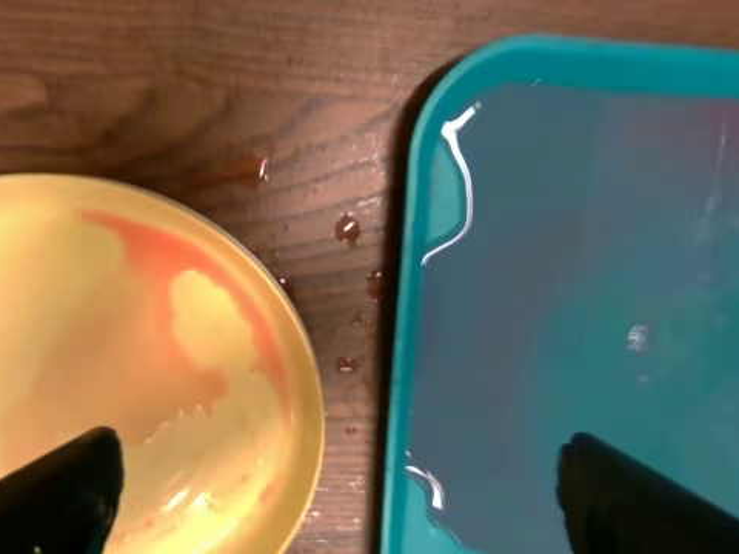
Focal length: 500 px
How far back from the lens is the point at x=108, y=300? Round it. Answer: 19cm.
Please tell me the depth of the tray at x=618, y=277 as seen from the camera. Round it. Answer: 23cm.
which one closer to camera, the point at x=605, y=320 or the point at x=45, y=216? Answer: The point at x=45, y=216.
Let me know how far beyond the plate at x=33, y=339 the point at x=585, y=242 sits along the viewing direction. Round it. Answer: 4cm.
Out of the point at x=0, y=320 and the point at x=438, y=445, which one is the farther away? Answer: The point at x=438, y=445.
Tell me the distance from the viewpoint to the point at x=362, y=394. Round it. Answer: 22cm.
